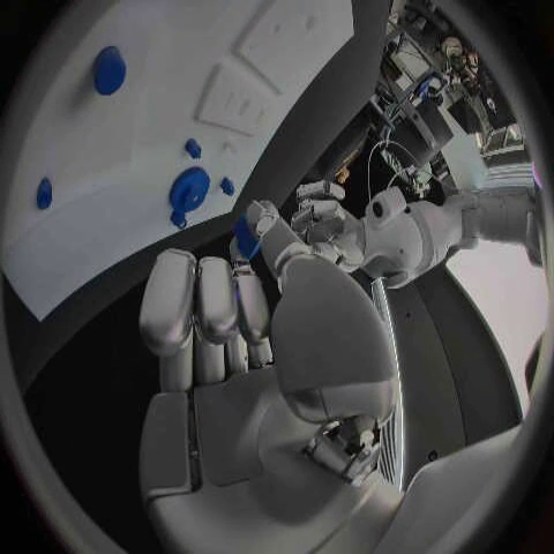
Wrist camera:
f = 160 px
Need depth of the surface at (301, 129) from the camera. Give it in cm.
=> ~29.2 centimetres.
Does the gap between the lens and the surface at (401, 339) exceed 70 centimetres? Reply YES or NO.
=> YES.
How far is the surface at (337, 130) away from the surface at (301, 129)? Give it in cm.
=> ~27.3 centimetres.
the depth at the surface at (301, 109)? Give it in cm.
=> ~22.9 centimetres.
